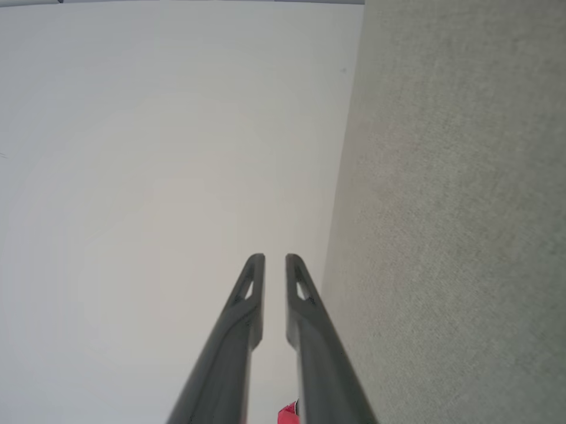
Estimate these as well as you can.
depth diff the spot at pixel (45, 73) - the spot at pixel (533, 209) - 14.8 in
the spot at pixel (520, 141) camera distance - 4.8 in
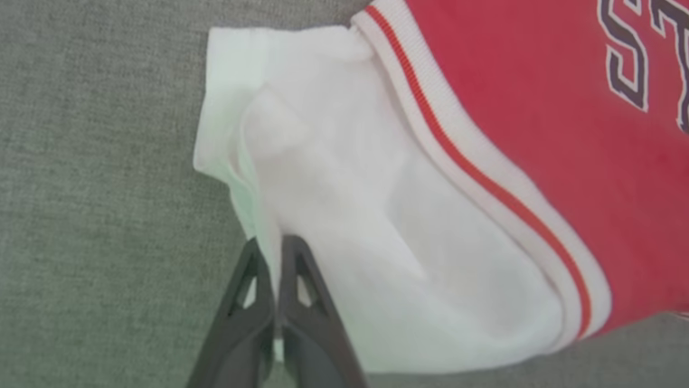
the spot at pixel (184, 30) camera distance - 5.1 in
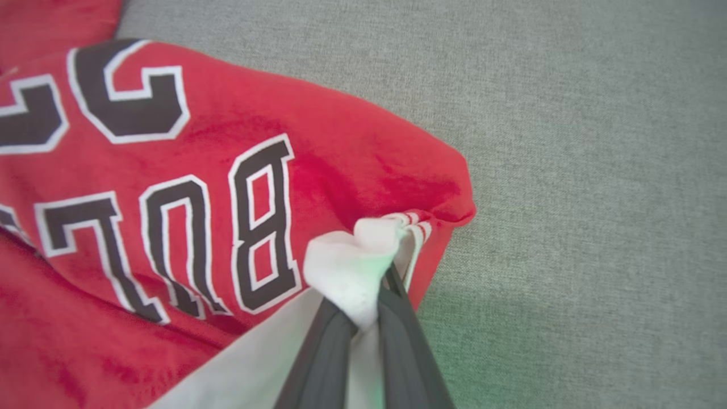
the spot at pixel (279, 61) camera distance - 6.2 in
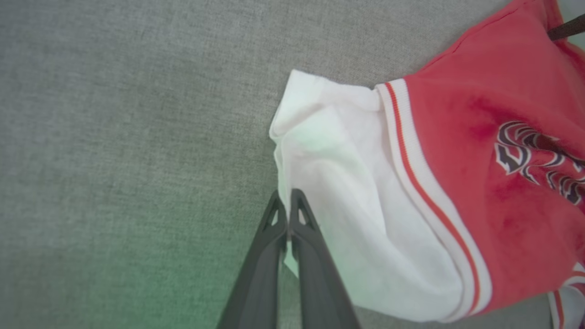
the spot at pixel (92, 254) camera distance - 3.5 in
